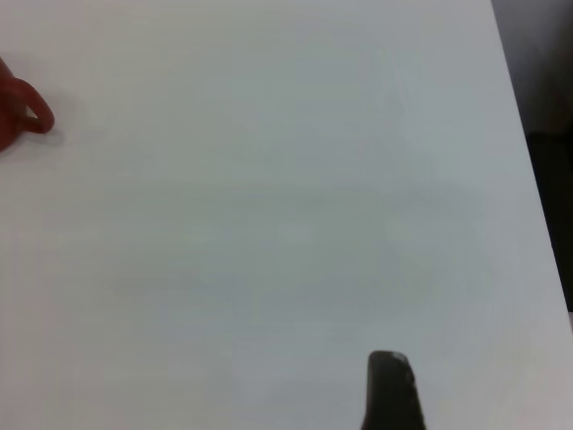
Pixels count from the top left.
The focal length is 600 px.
[request] In this picture, how far from the camera is pixel (0,22)? No need to be exact. Use a full sentence.
[reply] The distance between the lens and pixel (0,22) is 661 millimetres.
[request] Between pixel (140,157) and pixel (148,389), which is further from where the shot was taken? Use a full sentence.
[reply] Comparing how far pixel (148,389) and pixel (140,157) are from the camera, the farther is pixel (140,157).
[request] Pixel (154,229) — depth? No need to be exact. Use a full sentence.
[reply] From the look of it, pixel (154,229) is 534 millimetres from the camera.
[request] Compute the depth of pixel (70,237) in camera coordinates. No need to be exact. Use a full sentence.
[reply] Pixel (70,237) lies at roughly 530 millimetres from the camera.
